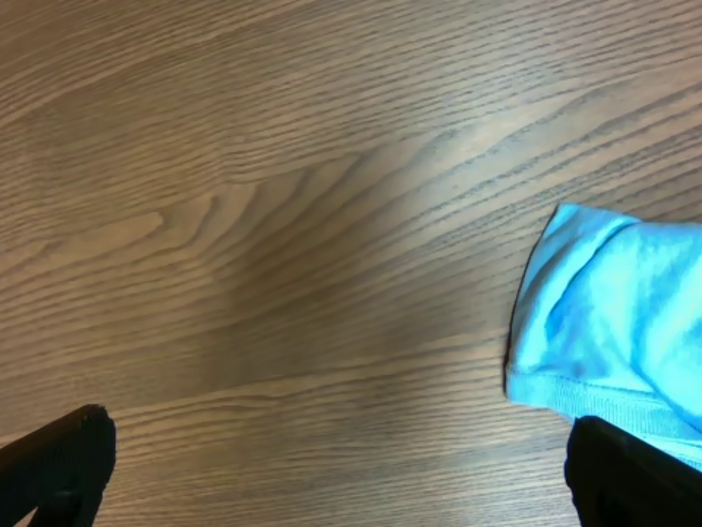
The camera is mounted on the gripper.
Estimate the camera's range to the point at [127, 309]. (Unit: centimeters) approx. 31.1 centimeters
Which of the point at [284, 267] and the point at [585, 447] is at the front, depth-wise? the point at [585, 447]
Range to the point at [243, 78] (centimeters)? approx. 28.1 centimeters
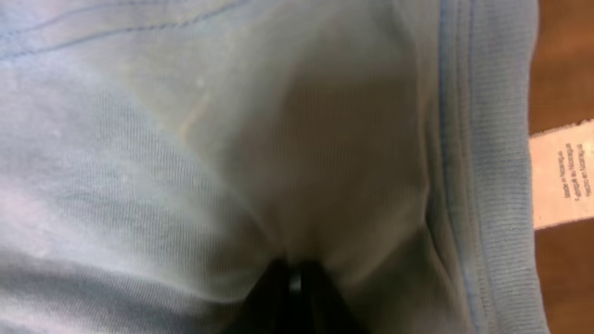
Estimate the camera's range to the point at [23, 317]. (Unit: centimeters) approx. 9.7 centimeters
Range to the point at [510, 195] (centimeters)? approx. 8.2 centimeters
